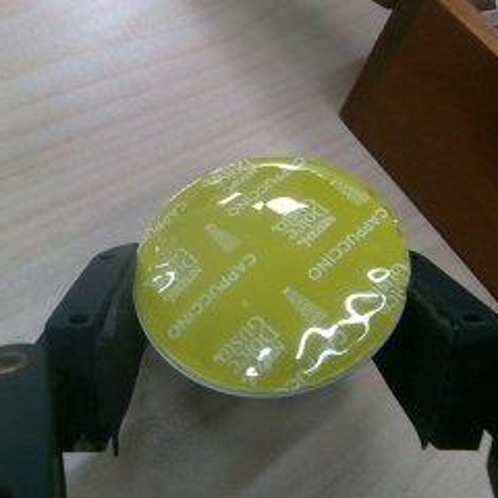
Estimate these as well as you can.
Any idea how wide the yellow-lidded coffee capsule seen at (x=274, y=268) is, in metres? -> 0.049 metres or so.
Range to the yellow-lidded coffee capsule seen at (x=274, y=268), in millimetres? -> Its depth is about 79 millimetres.
